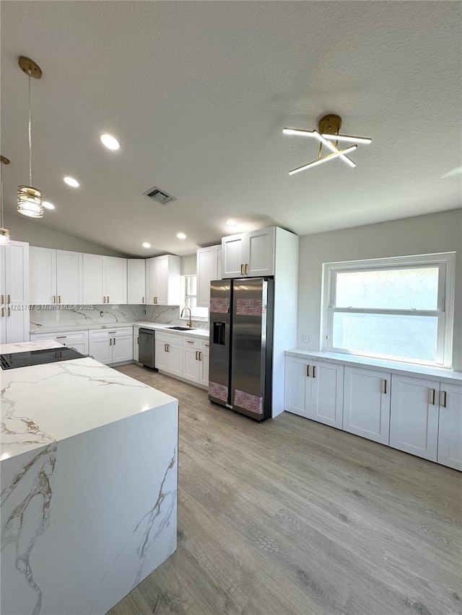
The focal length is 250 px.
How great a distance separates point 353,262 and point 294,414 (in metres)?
2.07

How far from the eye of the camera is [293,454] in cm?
238

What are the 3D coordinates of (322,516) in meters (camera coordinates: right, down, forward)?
(0.63, 1.44, 1.70)

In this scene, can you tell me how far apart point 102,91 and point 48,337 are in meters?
4.01

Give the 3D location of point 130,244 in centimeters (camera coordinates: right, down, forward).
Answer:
(-196, -124, 482)

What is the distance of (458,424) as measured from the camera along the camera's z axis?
84.9 inches

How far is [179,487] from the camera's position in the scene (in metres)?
1.96

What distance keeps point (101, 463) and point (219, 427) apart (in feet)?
6.44

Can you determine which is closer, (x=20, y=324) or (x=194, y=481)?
(x=194, y=481)

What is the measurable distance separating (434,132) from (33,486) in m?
2.84

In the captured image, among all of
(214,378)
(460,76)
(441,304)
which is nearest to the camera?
(460,76)

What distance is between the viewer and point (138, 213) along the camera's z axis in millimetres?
3529

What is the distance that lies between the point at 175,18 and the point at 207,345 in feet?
11.1

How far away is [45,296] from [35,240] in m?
1.09

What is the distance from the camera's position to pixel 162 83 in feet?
5.19

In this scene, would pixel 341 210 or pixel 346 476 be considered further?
pixel 341 210

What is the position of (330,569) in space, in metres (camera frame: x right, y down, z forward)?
(0.55, 1.45, 1.37)

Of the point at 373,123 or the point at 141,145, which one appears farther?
the point at 141,145

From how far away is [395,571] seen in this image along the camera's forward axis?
1.37 m

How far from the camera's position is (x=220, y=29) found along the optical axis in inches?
49.1

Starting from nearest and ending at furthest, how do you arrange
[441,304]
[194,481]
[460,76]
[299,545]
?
[460,76] < [299,545] < [194,481] < [441,304]

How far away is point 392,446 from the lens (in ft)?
8.14

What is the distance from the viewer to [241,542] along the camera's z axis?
151cm
